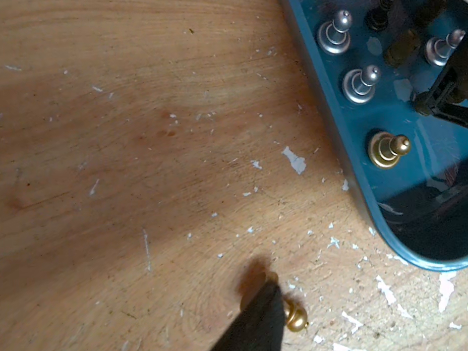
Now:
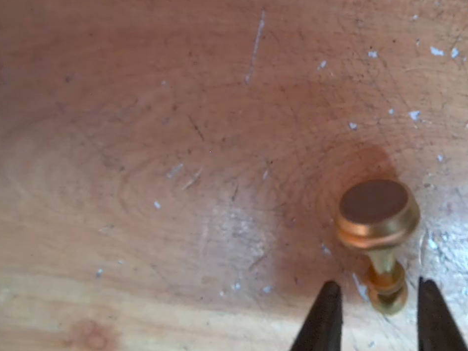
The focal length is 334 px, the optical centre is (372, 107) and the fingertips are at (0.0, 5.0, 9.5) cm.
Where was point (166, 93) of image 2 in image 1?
[101, 307]
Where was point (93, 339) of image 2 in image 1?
out of view
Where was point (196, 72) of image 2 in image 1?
[116, 284]
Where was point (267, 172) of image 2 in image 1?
[182, 310]
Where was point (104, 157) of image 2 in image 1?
out of view
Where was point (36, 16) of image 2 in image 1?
out of view
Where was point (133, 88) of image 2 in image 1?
[78, 318]
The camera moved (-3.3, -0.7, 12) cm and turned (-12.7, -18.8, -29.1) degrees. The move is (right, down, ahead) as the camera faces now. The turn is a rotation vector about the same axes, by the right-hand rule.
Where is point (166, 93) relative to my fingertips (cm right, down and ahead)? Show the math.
In image 1: (101, 307)
Lens distortion: small
Without the rotation = (101, 307) rotated by (12.7, 18.8, 29.1) degrees = (226, 100)
Parallax in x = 226 - 166 = 60 px
Pixels from centre = 226 - 372 = -146 px
Depth = (focal length * move right - pixels from centre * move ahead) / parallax = (334 * (-3.3) - (-146) * 12) / 60 = (-1102.2 - (-1752)) / 60 = 649.8 / 60 = 10.8 cm
Right of the camera = (x - centre x) * depth / focal length = (166 - 372) * 10.8 / 334 = -6.7 cm
Down from the camera = (y - centre y) * depth / focal length = (93 - 107) * 10.8 / 334 = -0.5 cm
From the fingertips = (right, down, depth) - fingertips = (-6.7, -0.5, 10.8) - (0.0, 5.0, 9.5) = (-6.7, -5.5, 1.3) cm
Between the fingers? no
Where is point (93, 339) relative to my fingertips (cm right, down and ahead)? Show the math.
In image 1: out of view, so can't triangulate
Depth ≈ 10.9 cm
Right of the camera ≈ -9.2 cm
Down from the camera ≈ 7.1 cm
From the fingertips = (right, down, depth) - fingertips = (-9.2, 7.1, 10.9) - (0.0, 5.0, 9.5) = (-9.2, 2.1, 1.4) cm
Between the fingers? no
